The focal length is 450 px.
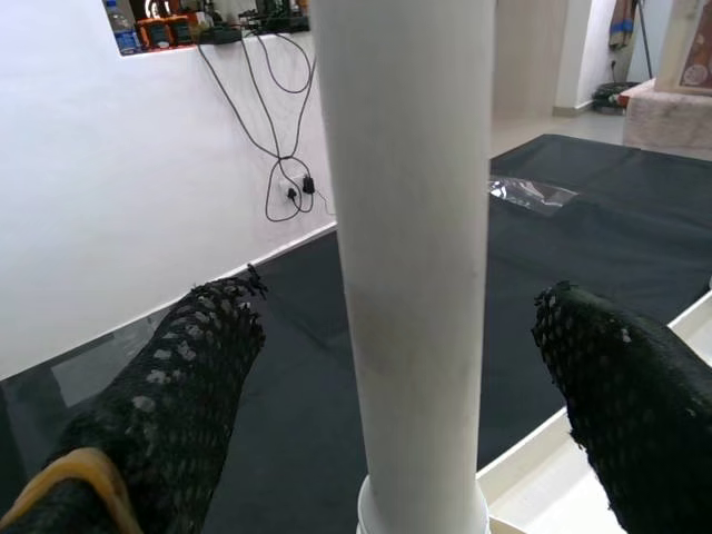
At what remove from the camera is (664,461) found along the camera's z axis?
0.064 m

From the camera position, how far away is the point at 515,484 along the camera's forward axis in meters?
0.226

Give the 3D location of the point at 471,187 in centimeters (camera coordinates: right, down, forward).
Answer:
(2.1, -1.4, 8.3)

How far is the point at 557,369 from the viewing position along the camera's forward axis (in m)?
0.090

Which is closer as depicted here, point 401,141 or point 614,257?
point 401,141

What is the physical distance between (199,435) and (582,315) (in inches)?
2.77

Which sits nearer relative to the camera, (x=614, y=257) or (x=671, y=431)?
(x=671, y=431)

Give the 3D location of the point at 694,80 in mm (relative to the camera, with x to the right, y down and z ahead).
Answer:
(617, -334, 812)

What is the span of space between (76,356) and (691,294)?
490 millimetres

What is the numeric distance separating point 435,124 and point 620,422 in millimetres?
57

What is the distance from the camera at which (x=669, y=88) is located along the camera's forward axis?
84.2 cm

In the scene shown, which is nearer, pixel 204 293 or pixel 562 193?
pixel 204 293

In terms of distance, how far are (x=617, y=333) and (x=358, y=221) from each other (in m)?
0.050

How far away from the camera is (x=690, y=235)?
409 millimetres

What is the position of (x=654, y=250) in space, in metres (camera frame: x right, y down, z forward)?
(0.264, -0.011, 0.394)

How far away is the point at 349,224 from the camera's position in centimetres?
9.0

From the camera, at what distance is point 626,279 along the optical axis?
1.193 ft

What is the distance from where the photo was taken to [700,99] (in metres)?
0.801

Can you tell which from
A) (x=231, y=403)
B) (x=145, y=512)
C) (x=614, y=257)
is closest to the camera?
(x=145, y=512)

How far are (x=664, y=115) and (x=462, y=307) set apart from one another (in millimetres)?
962

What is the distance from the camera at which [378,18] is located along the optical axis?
0.226ft

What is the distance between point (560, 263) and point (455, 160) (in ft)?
1.166

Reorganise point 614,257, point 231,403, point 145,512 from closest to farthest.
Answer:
point 145,512, point 231,403, point 614,257
